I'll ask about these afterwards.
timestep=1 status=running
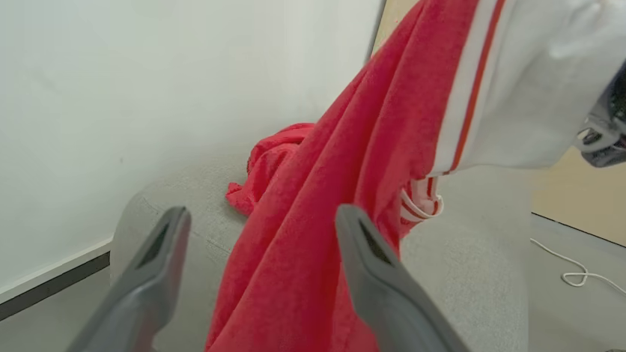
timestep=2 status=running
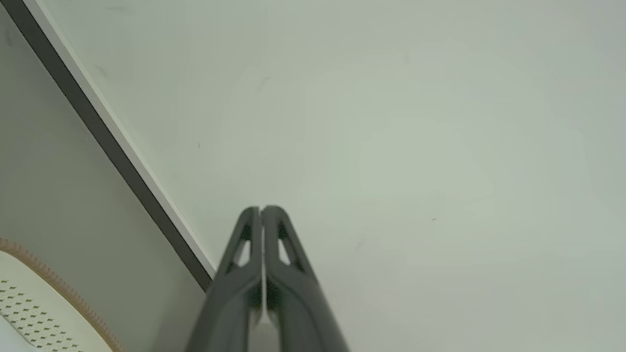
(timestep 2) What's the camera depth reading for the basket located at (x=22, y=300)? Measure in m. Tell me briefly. Around 0.376m.
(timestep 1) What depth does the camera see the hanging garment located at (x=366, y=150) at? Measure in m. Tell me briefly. It's roughly 0.222m from the lens.
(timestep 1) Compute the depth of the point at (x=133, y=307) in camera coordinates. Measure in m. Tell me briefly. Somewhere near 0.069m.
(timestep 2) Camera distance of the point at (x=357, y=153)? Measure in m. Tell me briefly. The point at (x=357, y=153) sits about 0.732m away.
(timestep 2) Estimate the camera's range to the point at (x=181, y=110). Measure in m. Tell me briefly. Somewhere near 0.673m.
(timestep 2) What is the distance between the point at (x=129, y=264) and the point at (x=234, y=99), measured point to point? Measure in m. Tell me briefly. I'd say 0.399m.
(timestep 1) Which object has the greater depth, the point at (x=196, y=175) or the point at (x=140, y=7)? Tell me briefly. The farther one is the point at (x=140, y=7).
